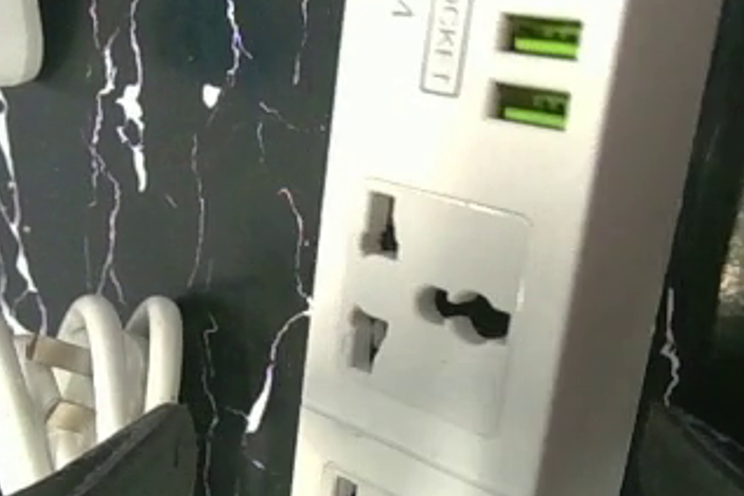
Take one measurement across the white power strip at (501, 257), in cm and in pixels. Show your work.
True span ≈ 5.5 cm
Edges: (323, 222), (658, 289)
Span in pixels = sqrt((658 - 323)^2 + (289 - 222)^2) = 342 px
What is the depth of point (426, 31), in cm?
13.5
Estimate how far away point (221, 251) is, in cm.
21.7
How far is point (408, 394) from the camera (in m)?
0.15
